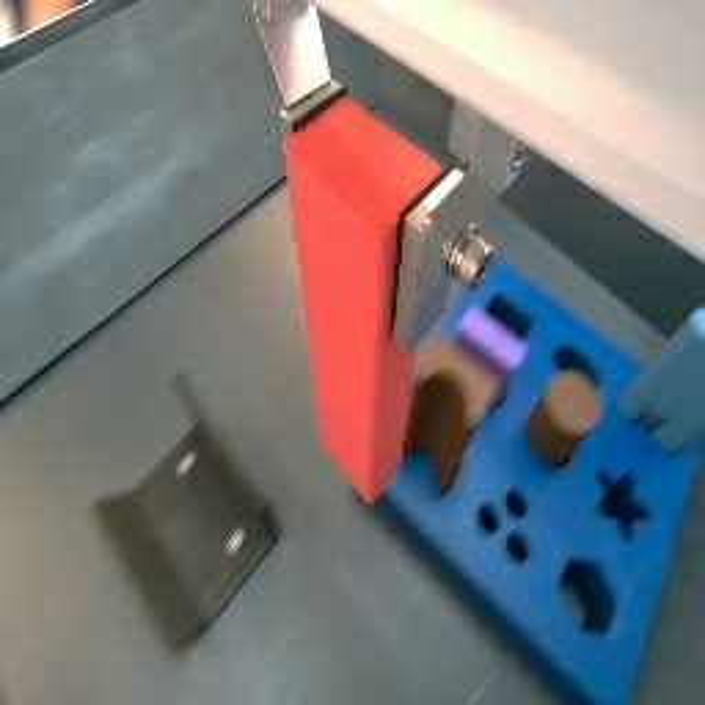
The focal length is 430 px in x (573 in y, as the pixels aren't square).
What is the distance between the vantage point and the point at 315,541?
0.386 meters

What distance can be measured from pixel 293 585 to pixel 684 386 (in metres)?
0.336

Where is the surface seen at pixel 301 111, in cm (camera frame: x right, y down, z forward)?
(-1.3, -5.3, 12.6)

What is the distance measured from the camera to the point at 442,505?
1.144ft

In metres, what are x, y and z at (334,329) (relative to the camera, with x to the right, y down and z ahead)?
(-0.004, -0.006, 0.159)

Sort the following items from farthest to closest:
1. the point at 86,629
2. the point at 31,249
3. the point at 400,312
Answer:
the point at 31,249 → the point at 86,629 → the point at 400,312

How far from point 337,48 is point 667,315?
486mm

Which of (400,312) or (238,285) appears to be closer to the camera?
(400,312)

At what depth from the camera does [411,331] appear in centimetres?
13.3

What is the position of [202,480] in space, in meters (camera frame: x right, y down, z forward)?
(-0.133, 0.090, 0.401)

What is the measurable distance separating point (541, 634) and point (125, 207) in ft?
1.670

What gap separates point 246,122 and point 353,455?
1.439 feet

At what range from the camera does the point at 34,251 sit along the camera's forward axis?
17.40 inches

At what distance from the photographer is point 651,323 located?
1.573ft

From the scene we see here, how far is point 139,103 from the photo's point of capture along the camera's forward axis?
48.3 centimetres

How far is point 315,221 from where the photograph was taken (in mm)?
130

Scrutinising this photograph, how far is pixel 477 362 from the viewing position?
0.368 m

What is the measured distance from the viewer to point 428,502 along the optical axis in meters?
0.349

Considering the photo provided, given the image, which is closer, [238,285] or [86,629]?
[86,629]

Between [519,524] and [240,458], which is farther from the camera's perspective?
[240,458]

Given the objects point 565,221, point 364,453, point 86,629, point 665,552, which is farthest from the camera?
point 565,221

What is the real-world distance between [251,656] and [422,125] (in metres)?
0.535

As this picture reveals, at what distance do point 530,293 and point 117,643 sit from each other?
17.66 inches
